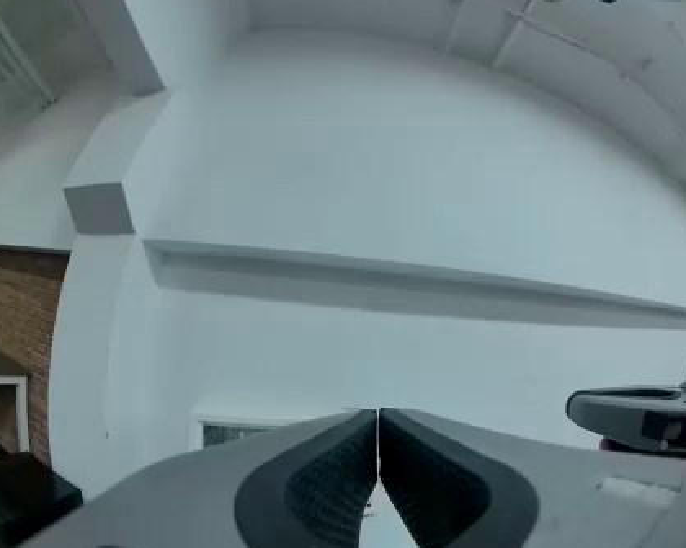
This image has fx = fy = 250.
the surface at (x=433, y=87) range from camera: 109.5 centimeters
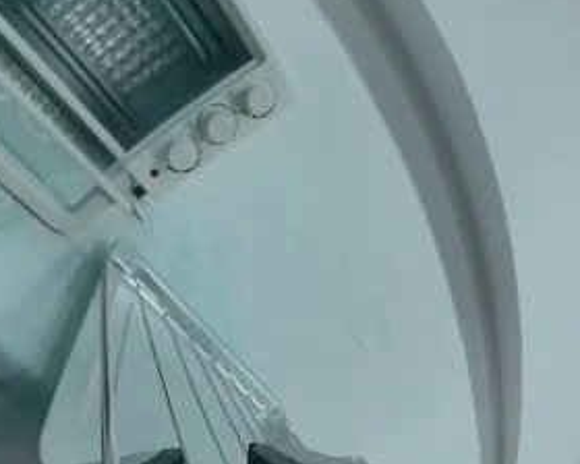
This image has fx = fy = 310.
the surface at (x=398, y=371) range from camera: 106.7 centimeters
